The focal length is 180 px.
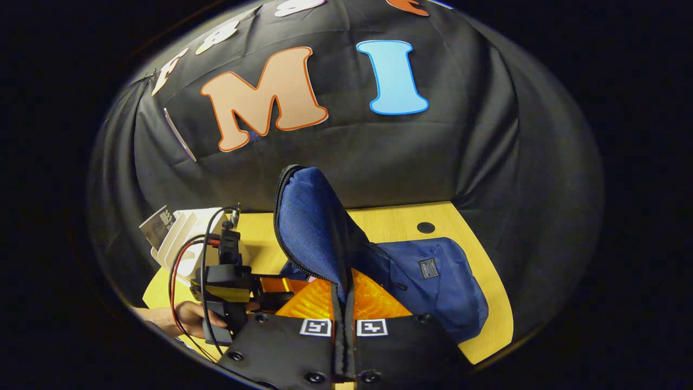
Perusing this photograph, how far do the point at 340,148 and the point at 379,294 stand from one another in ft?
1.472

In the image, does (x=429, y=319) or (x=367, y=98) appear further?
(x=367, y=98)

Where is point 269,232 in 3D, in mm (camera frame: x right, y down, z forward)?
(-284, 136, 582)

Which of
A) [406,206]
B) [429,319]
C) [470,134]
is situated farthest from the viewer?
[406,206]

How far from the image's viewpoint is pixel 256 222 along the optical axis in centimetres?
65.4

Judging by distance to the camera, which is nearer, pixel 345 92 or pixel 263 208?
pixel 345 92

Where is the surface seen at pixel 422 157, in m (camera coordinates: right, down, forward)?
(0.226, -0.143, 0.467)

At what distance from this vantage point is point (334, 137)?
45.2cm

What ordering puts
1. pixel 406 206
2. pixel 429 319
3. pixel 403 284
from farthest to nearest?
pixel 406 206 → pixel 403 284 → pixel 429 319

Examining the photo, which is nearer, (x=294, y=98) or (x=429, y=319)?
(x=429, y=319)

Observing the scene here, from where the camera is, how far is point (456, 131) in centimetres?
39.5

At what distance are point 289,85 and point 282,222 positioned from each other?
1.459 ft

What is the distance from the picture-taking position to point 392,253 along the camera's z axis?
1.204 ft

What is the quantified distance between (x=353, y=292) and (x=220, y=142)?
0.647 meters

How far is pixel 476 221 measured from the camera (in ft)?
1.758

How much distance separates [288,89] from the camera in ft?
1.156

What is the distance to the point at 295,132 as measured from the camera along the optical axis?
0.444 metres

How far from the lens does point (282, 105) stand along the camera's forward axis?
0.385 metres

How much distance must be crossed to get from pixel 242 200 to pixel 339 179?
44.5 centimetres

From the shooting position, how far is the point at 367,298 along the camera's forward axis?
0.091 meters

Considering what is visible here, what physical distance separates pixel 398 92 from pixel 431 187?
36.0 cm

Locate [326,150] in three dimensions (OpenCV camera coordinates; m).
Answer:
(-0.058, -0.164, 0.480)

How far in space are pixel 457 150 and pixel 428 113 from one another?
0.165 m
